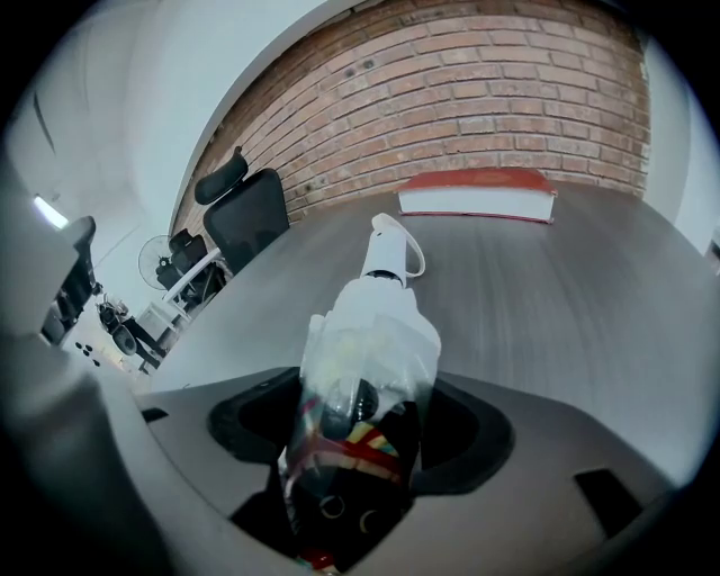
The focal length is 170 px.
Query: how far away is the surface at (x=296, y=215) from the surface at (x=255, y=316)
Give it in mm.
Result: My estimate is 847 millimetres.
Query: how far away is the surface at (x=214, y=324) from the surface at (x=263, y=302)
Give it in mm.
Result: My estimate is 146 millimetres.
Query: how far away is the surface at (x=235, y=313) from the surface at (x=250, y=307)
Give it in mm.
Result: My estimate is 43 millimetres.
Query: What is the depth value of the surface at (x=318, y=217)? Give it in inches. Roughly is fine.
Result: Roughly 23 inches.
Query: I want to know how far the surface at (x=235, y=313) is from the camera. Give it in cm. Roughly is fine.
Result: That's 29 centimetres.
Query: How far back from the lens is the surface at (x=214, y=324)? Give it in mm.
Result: I'd estimate 293 millimetres.
